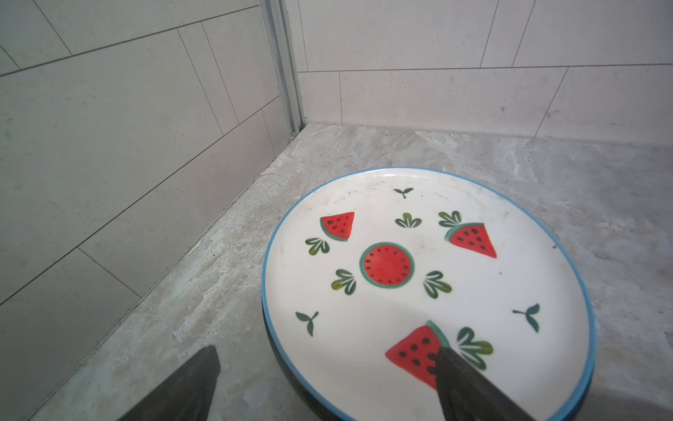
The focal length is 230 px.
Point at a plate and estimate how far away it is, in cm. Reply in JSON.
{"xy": [407, 262], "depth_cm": 17.8}
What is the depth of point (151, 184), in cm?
27.0
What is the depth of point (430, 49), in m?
0.337
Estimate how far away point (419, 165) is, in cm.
31.3
